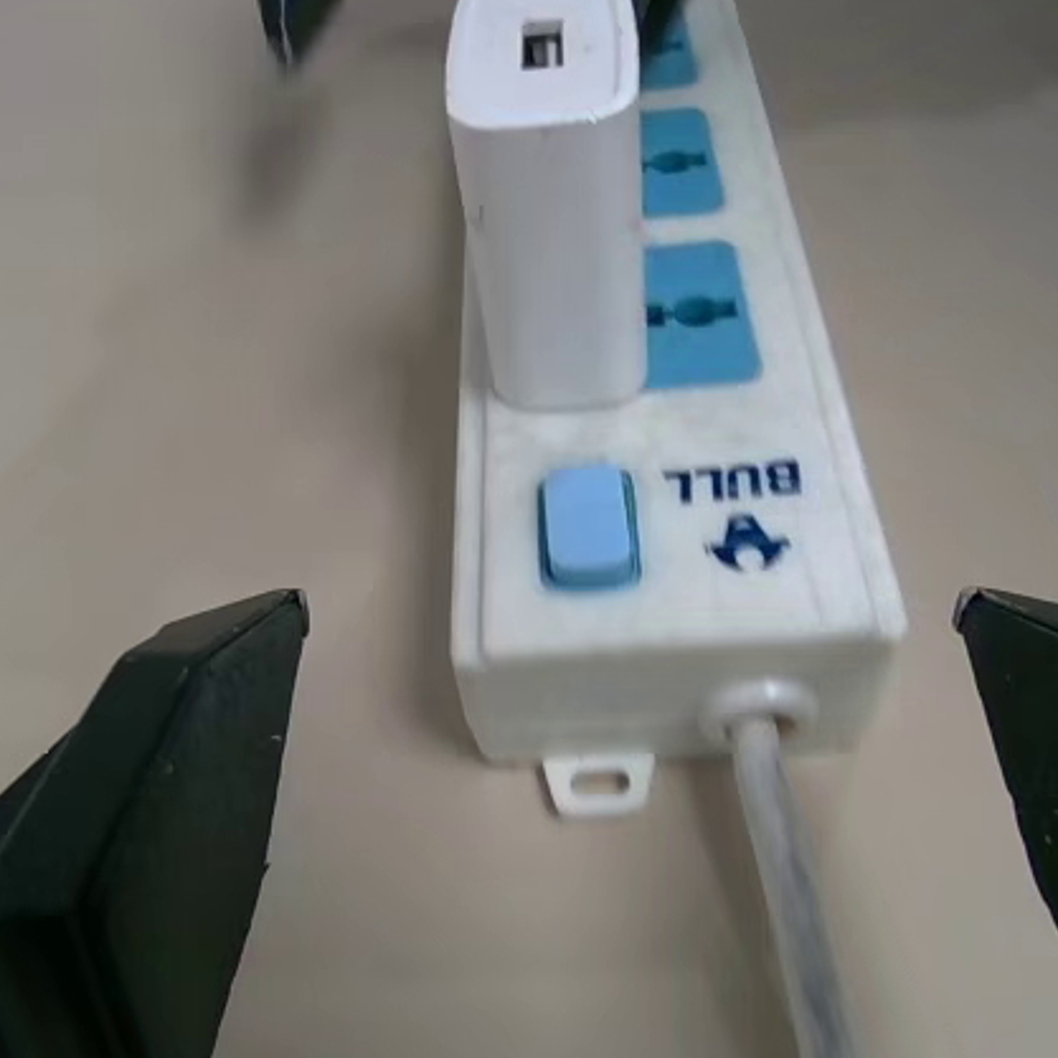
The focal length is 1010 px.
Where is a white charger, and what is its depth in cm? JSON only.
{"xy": [549, 194], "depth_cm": 13.9}
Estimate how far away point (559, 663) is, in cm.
14.4
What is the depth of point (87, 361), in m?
0.24
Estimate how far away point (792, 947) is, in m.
0.13
